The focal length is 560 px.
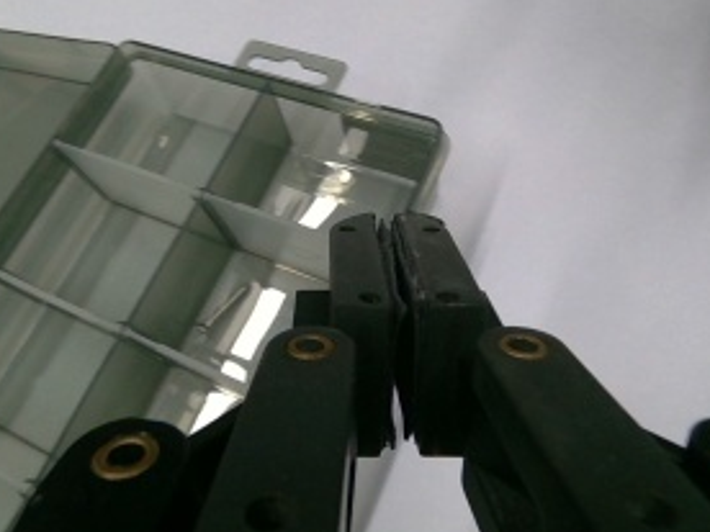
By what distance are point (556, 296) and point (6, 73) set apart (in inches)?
10.36

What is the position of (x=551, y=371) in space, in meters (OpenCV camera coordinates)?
(0.024, 0.013, 0.069)

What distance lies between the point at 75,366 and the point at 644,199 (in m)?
0.216

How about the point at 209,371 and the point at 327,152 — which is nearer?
the point at 209,371

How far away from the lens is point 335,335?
0.076 meters

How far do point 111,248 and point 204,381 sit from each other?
70mm

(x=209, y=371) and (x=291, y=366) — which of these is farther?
(x=209, y=371)

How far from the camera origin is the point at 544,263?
0.649 ft

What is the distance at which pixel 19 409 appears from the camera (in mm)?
200

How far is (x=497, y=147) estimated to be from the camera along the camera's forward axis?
218 mm

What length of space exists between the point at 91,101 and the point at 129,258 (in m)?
0.061

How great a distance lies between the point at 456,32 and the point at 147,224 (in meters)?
0.155

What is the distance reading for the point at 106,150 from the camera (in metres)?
0.224

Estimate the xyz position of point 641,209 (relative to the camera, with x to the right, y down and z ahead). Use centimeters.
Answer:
(10.3, -2.0, 20.1)

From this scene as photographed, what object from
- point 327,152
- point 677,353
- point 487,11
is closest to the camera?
point 677,353

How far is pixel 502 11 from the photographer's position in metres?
0.244

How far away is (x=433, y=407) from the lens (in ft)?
0.269

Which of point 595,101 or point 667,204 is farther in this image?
point 595,101

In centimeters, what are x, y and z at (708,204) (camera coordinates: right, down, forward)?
(12.5, -2.2, 19.8)

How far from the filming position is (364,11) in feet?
0.834

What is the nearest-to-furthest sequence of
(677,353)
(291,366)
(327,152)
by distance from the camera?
(291,366)
(677,353)
(327,152)

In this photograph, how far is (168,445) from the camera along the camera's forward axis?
0.202 feet

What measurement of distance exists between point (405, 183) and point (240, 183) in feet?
0.204
